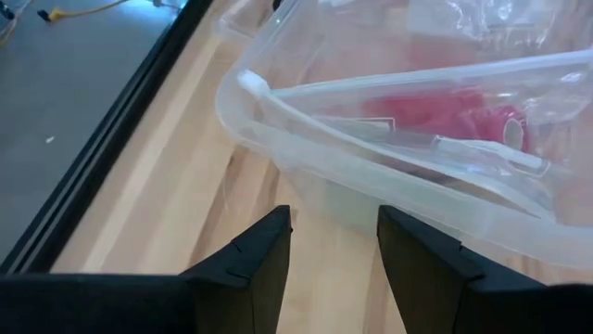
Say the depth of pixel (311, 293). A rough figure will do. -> It's about 26 cm away.
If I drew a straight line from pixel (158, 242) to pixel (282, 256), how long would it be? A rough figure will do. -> Around 26 cm, point to point.
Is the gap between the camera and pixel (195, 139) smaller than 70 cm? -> Yes
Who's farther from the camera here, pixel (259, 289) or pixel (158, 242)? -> Pixel (158, 242), I'd say.
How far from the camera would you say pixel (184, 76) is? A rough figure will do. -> Depth: 43 cm.
